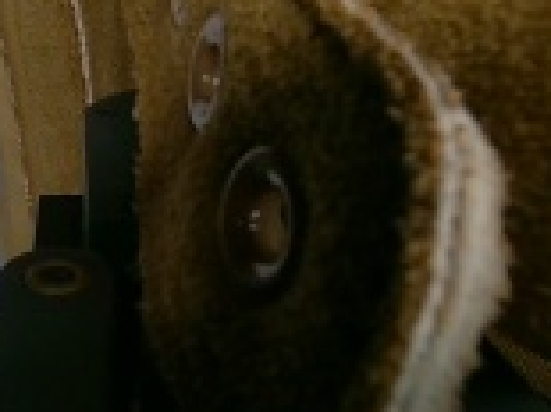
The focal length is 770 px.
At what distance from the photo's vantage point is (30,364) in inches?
2.61

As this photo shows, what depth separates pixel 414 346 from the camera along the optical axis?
5.8cm

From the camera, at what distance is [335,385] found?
0.201 feet

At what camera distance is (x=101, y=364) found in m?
0.07

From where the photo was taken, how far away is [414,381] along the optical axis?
5.9 cm

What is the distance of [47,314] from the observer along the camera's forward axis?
0.237 ft

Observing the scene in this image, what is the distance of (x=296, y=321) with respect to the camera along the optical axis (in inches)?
2.54
